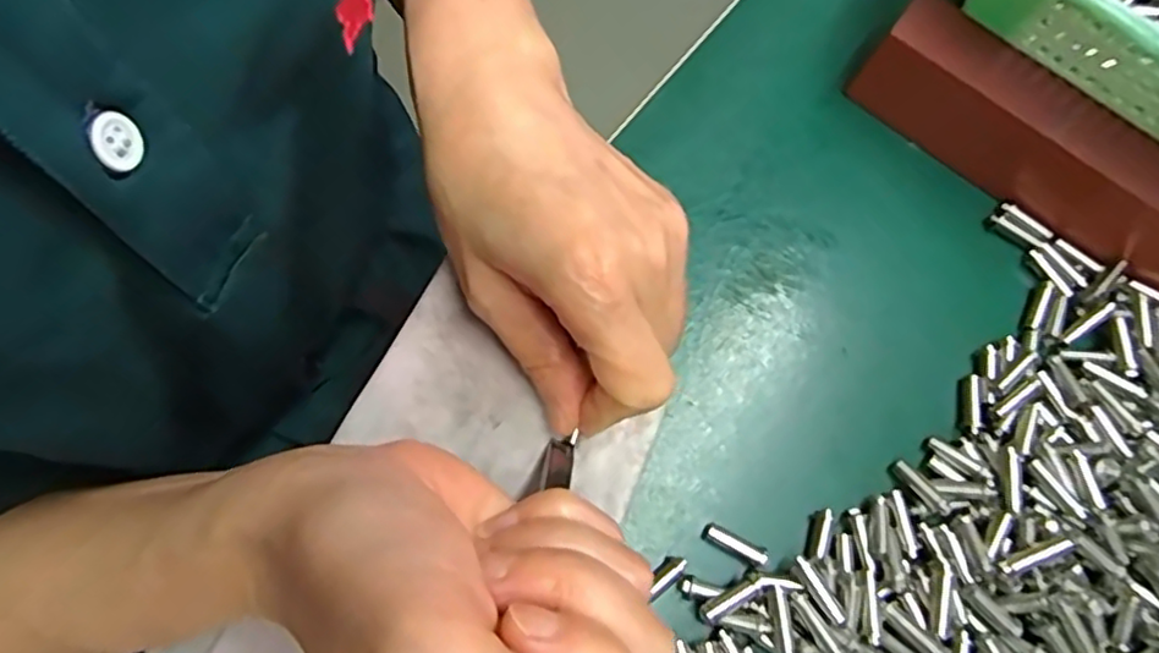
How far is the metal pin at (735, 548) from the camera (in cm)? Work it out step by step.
Edges: (703, 529), (768, 563)
True size ≈ 2.3 cm
Size in pixels = √((768 − 703)² + (563 − 529)²) = 73 px
Focal length ≈ 720 px
Distance = focal length × true size ÷ size in pixels = 720 × 2.3 ÷ 73 = 22.7 cm
